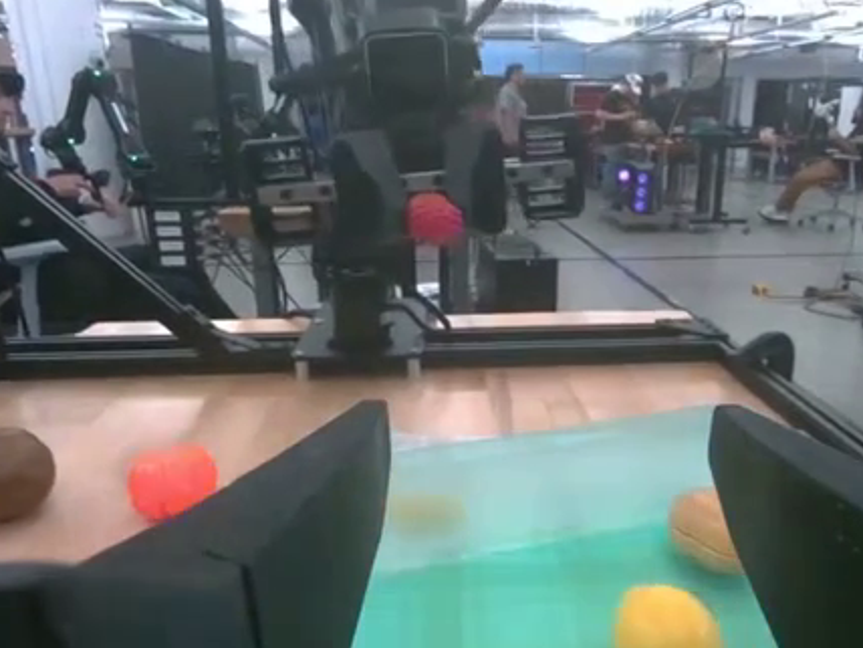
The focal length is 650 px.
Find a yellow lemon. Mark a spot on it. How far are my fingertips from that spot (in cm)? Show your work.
Where the fingertips would meet: pixel (555, 445), depth ≈ 10.9 cm
Yellow lemon: pixel (666, 626), depth ≈ 26.8 cm
Forward = object depth - fingertip depth = 26.8 - 10.9 = 15.9 cm
Right of the fingertips ≈ 6.2 cm
Down from the fingertips ≈ 10.2 cm
Distance = sqrt(forward^2 + right^2 + down^2) = sqrt(15.9^2 + 6.2^2 + 10.2^2) = 19.9 cm
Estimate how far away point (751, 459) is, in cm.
9.6
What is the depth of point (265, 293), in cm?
192.8
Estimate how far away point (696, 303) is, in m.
3.67
